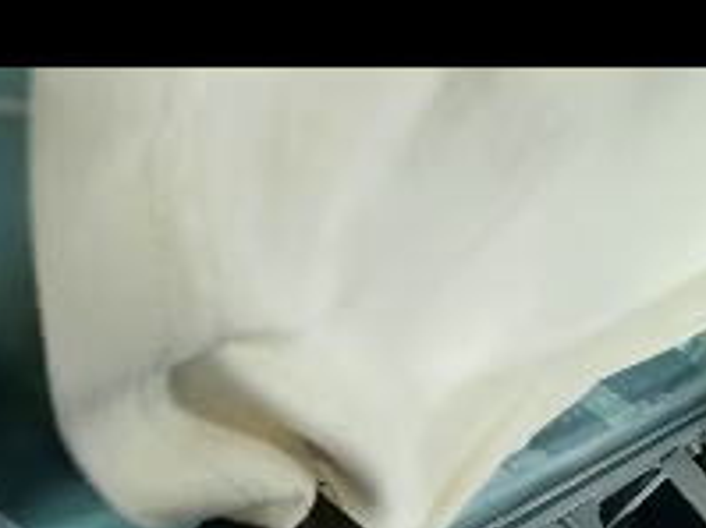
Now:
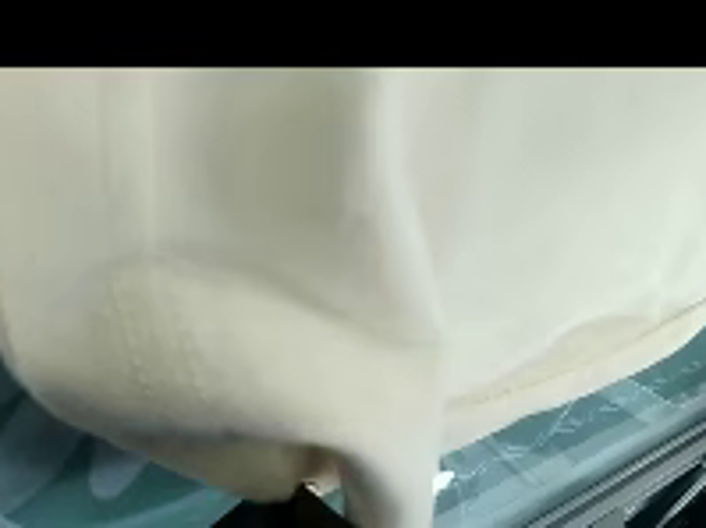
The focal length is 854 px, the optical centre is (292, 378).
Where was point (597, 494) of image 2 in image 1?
[573, 485]
